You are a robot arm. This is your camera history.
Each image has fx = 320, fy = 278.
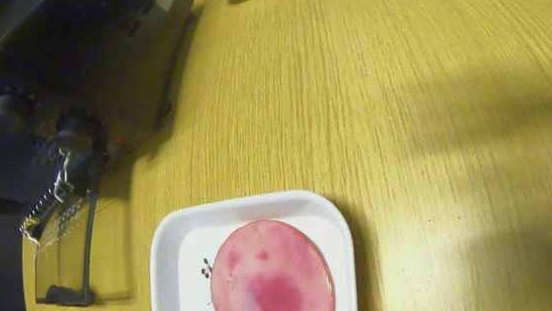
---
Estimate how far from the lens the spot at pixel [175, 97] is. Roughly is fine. 313 mm.
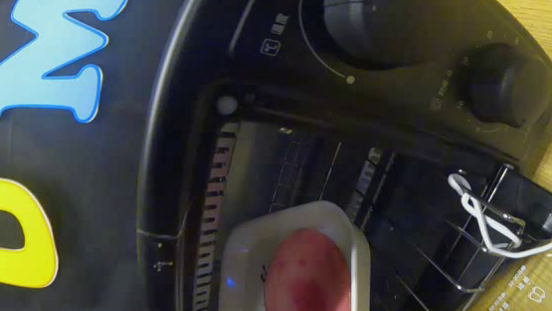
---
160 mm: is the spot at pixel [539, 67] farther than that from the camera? No.
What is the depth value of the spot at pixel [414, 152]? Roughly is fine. 113 mm.
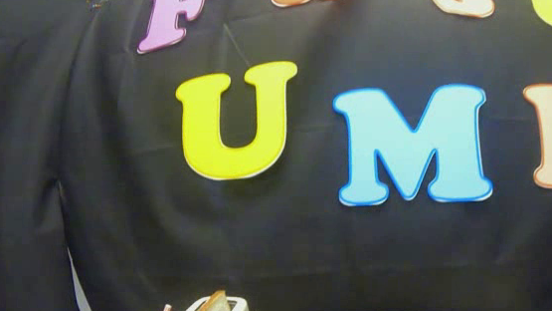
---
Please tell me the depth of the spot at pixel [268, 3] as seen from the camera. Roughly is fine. 829 mm.
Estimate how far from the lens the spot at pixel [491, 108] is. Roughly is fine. 637 mm.
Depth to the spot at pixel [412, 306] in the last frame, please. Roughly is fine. 628 mm.
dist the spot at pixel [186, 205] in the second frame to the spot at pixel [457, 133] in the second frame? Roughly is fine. 105 mm.
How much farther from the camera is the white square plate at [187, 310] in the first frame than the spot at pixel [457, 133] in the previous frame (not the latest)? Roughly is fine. 77 mm.
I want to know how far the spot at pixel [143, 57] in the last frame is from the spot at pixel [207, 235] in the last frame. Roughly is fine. 660 mm.
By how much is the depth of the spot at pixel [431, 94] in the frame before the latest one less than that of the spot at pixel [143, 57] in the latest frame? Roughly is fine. 805 mm.
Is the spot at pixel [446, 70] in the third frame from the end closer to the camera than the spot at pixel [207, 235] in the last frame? Yes.
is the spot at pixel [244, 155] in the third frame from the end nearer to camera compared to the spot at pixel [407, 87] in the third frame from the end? No.
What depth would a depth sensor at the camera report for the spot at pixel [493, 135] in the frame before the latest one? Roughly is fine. 121 mm.
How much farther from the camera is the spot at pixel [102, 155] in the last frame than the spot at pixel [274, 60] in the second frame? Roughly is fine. 805 mm.
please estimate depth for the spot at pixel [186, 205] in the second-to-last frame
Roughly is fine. 96 mm.
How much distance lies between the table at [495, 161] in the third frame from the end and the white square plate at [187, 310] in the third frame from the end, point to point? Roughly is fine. 214 mm.
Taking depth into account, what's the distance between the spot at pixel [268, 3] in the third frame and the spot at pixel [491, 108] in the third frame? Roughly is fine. 681 mm.
